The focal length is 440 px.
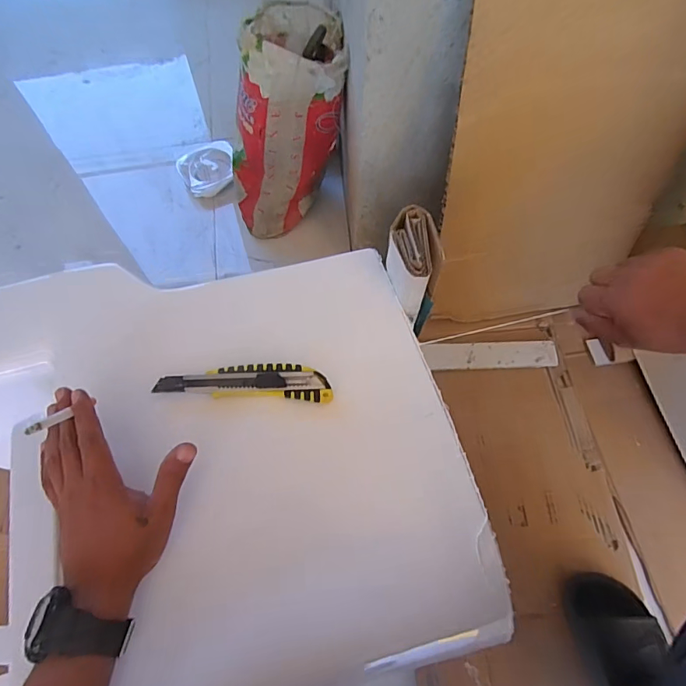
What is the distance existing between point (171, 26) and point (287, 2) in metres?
0.801

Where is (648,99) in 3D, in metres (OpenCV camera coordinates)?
(0.385, -0.309, 0.586)

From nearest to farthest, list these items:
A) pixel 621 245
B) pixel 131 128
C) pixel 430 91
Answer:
pixel 430 91 < pixel 621 245 < pixel 131 128

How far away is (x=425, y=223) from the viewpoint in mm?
486

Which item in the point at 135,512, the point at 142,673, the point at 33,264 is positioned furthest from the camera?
the point at 33,264

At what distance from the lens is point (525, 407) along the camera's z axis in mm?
782

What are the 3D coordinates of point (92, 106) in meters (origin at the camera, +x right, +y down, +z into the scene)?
(-0.656, -0.617, 1.128)

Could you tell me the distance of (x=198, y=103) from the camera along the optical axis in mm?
1147

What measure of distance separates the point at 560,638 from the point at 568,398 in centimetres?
36.5

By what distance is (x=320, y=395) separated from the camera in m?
0.453

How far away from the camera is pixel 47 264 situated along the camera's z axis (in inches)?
36.40

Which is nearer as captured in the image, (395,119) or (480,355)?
(395,119)

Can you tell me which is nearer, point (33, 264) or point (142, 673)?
point (142, 673)

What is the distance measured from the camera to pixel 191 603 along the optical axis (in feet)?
1.387

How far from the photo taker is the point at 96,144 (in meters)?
1.058

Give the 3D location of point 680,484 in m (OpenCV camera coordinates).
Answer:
(0.525, 0.221, 0.718)

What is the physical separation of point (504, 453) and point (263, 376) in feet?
1.577

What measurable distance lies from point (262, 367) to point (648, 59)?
58.6cm

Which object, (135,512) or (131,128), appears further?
(131,128)

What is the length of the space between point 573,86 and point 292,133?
16.48 inches

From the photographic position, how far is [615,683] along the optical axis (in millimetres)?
592

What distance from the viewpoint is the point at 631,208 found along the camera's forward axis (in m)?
0.700

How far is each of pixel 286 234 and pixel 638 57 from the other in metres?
0.636
